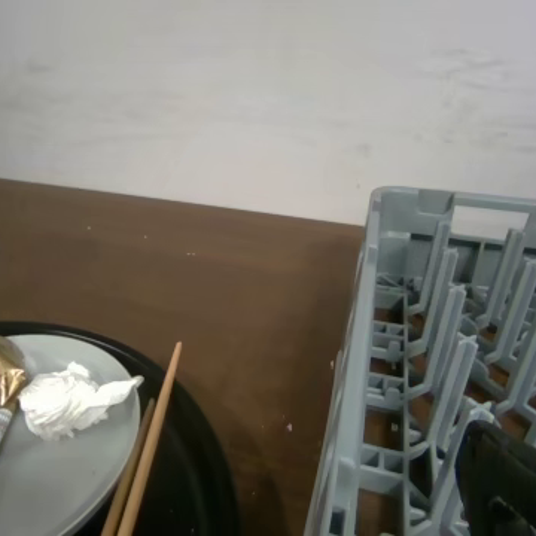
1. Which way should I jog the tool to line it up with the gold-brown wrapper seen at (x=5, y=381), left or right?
left
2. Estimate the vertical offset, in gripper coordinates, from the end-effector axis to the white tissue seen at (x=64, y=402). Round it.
down 13 cm
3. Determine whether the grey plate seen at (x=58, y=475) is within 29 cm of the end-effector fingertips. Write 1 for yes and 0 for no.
1
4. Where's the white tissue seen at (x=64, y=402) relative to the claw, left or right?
left
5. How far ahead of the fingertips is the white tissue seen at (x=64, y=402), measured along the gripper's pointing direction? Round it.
roughly 16 cm
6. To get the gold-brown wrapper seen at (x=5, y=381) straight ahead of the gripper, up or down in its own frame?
down
